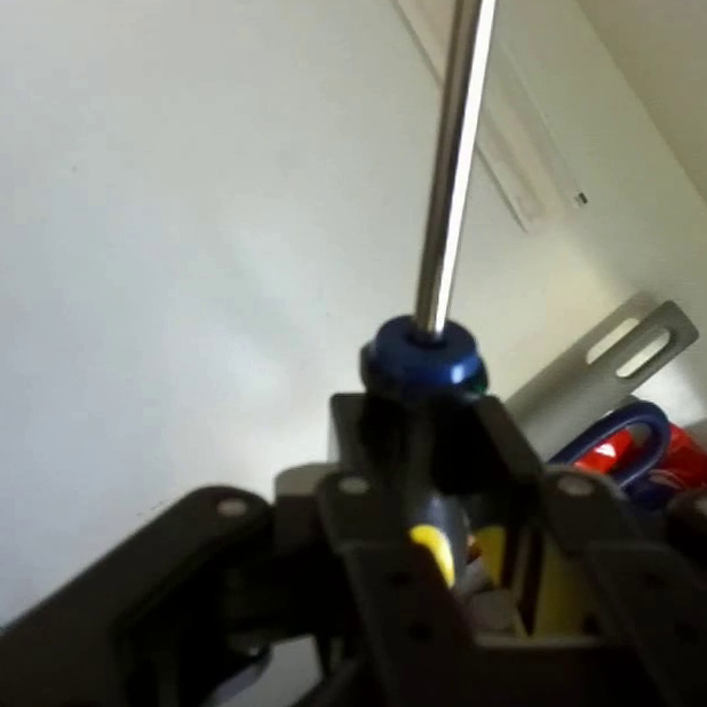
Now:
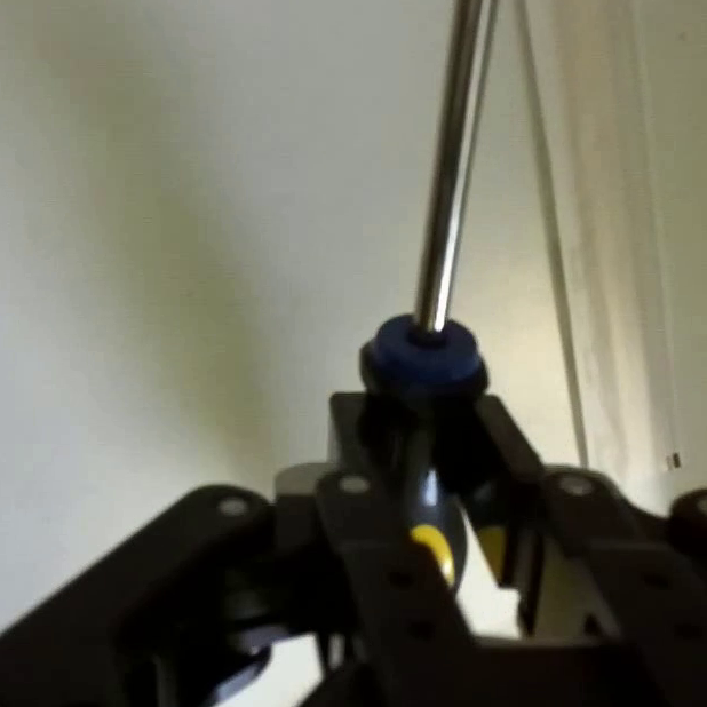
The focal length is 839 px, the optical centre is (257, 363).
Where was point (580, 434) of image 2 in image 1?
[504, 196]
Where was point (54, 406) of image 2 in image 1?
[158, 269]
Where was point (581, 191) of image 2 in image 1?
[442, 35]
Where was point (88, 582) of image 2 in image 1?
on the gripper
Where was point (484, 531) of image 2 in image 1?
on the gripper
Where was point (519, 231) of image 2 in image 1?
[410, 73]
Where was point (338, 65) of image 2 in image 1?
[263, 11]
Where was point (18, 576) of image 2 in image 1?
[166, 386]
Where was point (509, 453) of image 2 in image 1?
on the gripper
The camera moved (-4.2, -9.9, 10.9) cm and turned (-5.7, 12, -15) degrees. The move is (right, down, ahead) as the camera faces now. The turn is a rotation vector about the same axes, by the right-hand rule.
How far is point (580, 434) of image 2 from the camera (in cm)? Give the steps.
Match in image 1: (504, 196)
Lens distortion: small
Corrected for the turn = (504, 196) rotated by (5.7, -12, 15) degrees = (371, 163)
Disparity in y = 163 − 434 = -271 px
Pixels from centre = 163 − 363 = -200 px
Depth = (focal length × move down − pixels from centre × move ahead) ÷ disparity = (839 × (-9.9) − (-200) × 10.9) ÷ (-271) = (-8306.1 − (-2180)) ÷ (-271) = -6126.1 ÷ (-271) = 22.6 cm
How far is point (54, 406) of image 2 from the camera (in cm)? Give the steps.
Match in image 1: (158, 269)
Lens distortion: small
Corrected for the turn = (158, 269) rotated by (5.7, -12, 15) degrees = (13, 130)
Disparity in y = 130 − 406 = -276 px
Pixels from centre = 130 − 363 = -233 px
Depth = (focal length × move down − pixels from centre × move ahead) ÷ disparity = (839 × (-9.9) − (-233) × 10.9) ÷ (-276) = (-8306.1 − (-2539.7)) ÷ (-276) = -5766.4 ÷ (-276) = 20.9 cm
